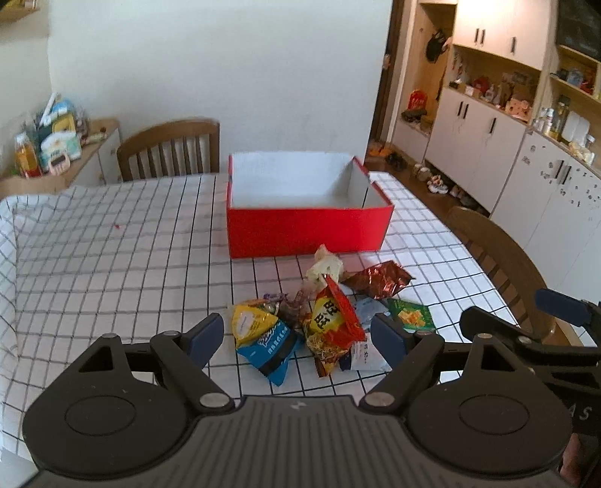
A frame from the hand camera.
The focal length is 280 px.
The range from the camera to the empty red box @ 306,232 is 45.9 cm.
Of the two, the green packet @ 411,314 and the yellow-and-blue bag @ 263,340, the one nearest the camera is the yellow-and-blue bag.
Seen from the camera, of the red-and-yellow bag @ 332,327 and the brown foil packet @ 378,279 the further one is the brown foil packet.
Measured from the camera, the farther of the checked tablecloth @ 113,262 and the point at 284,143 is the point at 284,143.
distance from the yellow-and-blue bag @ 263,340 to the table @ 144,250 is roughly 30.8 cm
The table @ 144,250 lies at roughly 47.3 cm from the camera.
